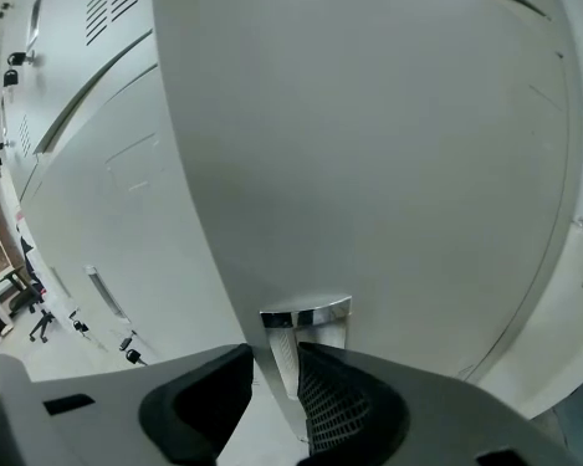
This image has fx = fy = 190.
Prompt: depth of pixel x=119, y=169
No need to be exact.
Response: 117 millimetres

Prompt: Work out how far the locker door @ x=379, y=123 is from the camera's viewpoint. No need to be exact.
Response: 88 millimetres

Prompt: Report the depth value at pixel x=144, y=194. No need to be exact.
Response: 124 millimetres

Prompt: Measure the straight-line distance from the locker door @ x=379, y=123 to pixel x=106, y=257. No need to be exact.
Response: 287 millimetres

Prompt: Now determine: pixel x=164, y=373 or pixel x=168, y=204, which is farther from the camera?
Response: Pixel x=168, y=204

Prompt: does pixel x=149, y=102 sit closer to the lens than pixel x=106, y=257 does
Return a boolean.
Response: True

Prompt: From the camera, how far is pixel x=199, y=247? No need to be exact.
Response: 139 millimetres

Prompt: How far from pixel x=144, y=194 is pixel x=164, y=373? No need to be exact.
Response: 131 millimetres

